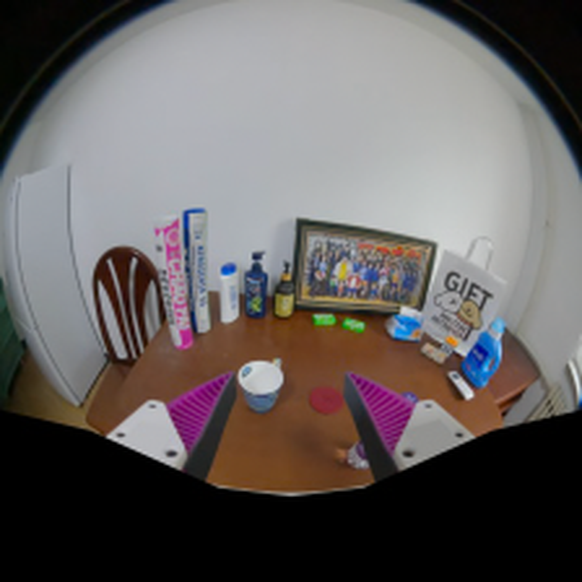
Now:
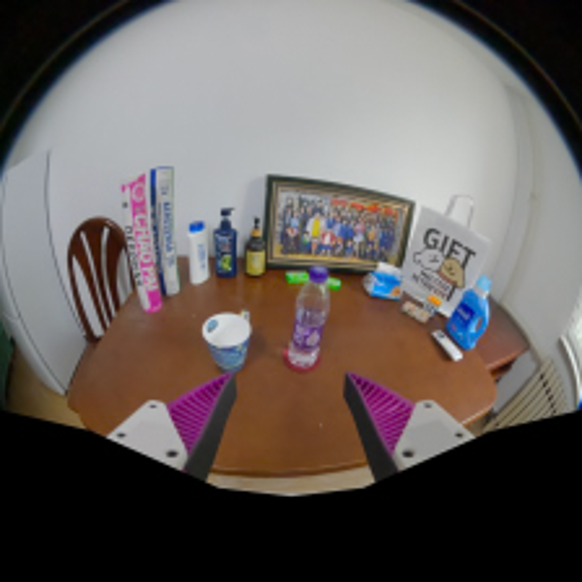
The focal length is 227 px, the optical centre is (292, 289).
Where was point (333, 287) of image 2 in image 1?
[357, 329]
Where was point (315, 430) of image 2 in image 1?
[336, 465]
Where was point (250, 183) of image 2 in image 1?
[280, 226]
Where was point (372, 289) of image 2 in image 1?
[394, 332]
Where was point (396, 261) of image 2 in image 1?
[417, 304]
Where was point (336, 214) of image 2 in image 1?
[362, 258]
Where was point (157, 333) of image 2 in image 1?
[189, 371]
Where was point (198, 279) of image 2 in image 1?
[229, 318]
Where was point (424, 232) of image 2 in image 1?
[445, 276]
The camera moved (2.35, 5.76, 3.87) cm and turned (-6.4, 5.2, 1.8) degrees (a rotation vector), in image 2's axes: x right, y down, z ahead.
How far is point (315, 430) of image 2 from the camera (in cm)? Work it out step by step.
In image 1: (336, 465)
Lens distortion: too large to triangulate
Depth by eye ≈ 36.5 cm
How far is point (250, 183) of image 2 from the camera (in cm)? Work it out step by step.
In image 1: (280, 226)
Lens distortion: too large to triangulate
Depth by eye ≈ 76.1 cm
